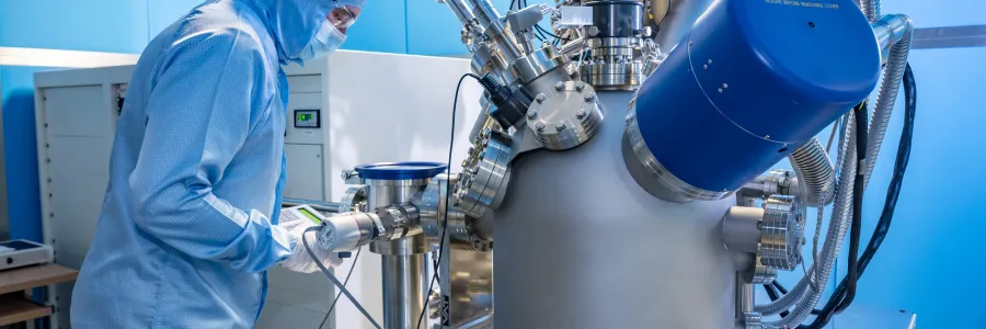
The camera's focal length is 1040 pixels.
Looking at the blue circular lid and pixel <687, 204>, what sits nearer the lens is pixel <687, 204>.
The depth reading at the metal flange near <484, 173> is 5.9 ft.
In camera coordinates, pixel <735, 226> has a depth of 5.8 ft.
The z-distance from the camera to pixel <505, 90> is 6.0 ft.
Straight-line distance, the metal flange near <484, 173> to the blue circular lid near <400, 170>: 1.2 ft.
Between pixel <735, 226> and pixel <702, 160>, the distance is 0.7 ft.
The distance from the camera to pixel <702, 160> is 5.3 ft.
